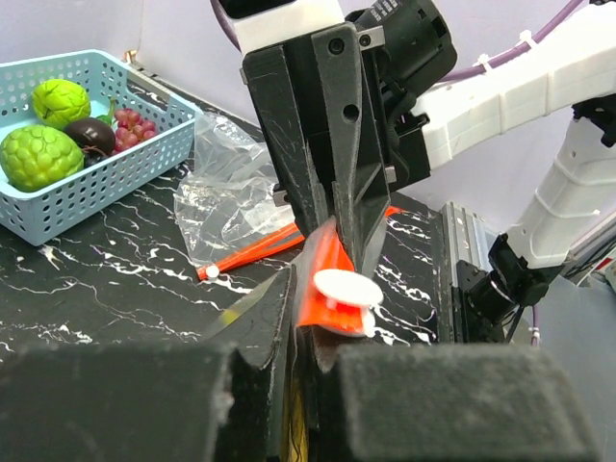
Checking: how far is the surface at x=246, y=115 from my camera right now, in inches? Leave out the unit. 31.9
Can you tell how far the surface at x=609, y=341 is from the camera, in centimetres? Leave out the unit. 68.4
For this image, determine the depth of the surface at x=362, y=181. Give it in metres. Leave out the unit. 0.198
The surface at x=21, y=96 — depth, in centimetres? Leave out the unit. 50.3
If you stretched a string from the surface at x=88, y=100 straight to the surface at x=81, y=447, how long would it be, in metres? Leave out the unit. 0.613
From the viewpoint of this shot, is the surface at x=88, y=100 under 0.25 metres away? no
